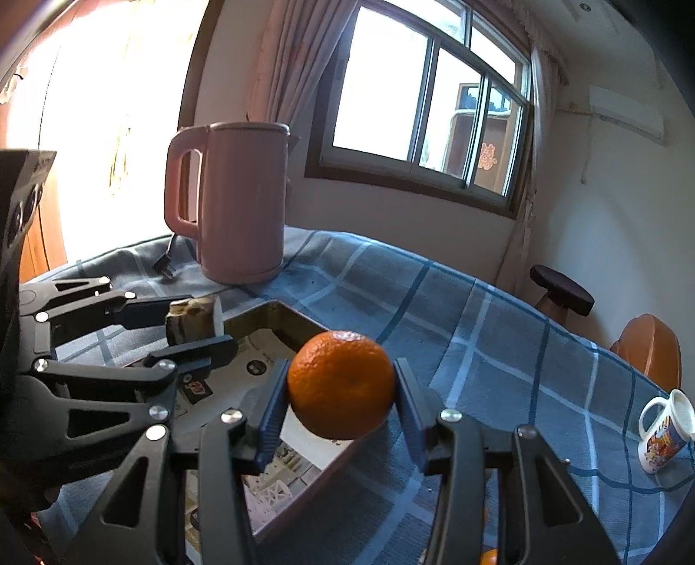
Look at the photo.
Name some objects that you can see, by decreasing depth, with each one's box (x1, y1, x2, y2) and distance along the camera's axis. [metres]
black round stool: [530, 264, 594, 326], 1.390 m
pink electric kettle: [164, 122, 289, 284], 0.333 m

